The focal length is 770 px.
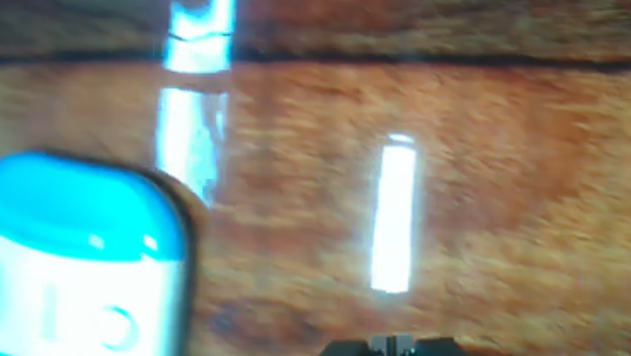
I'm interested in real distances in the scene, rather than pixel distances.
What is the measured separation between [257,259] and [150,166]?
9.4 cm

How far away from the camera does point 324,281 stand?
45.1 cm

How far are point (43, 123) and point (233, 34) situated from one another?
0.511ft

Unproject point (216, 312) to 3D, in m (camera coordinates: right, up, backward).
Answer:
(-0.059, -0.082, -0.486)

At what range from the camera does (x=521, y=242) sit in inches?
15.61

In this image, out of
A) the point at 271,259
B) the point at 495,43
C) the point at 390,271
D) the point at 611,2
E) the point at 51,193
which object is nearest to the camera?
the point at 611,2

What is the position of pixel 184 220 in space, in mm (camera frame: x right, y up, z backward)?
(-80, -26, -491)

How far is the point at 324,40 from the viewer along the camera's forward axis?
44.0cm

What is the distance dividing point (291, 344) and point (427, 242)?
0.349 feet

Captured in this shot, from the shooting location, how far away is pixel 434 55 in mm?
411

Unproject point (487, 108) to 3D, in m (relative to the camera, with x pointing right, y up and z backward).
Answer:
(0.091, 0.037, -0.400)

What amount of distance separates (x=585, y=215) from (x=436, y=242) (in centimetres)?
8.2

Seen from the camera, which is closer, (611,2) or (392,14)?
(611,2)

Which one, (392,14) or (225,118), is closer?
(392,14)

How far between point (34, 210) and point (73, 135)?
0.178 ft

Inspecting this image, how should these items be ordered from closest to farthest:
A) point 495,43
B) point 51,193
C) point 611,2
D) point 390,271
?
1. point 611,2
2. point 495,43
3. point 390,271
4. point 51,193

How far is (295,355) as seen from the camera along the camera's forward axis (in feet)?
1.520

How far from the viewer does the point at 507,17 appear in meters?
0.392

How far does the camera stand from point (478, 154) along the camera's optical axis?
404 millimetres

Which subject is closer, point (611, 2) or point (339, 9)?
point (611, 2)

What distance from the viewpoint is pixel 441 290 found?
41.9 cm

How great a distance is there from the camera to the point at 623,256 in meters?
0.373

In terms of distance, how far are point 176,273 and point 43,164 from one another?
0.382ft
